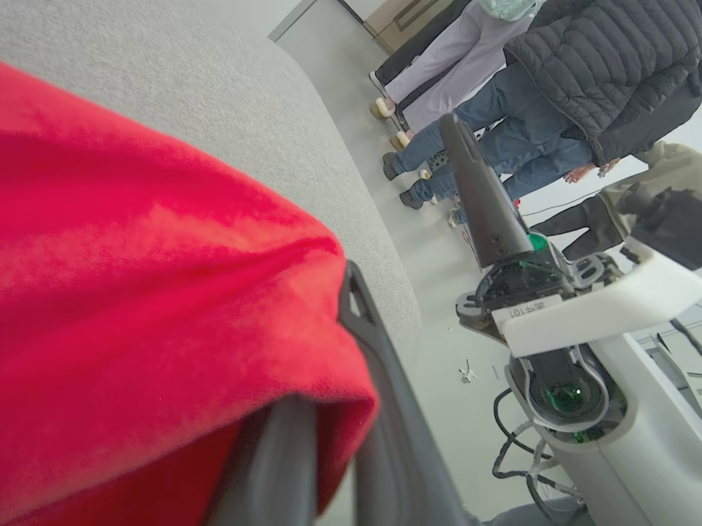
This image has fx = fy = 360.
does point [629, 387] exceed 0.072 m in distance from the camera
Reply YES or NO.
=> YES
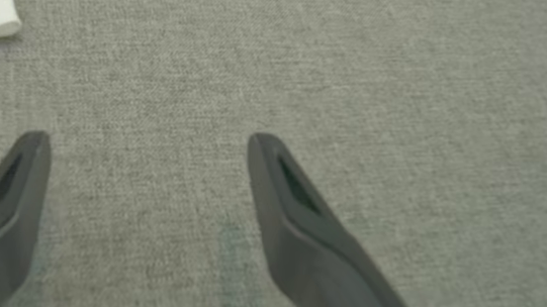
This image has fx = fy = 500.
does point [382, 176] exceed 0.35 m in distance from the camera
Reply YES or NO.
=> NO
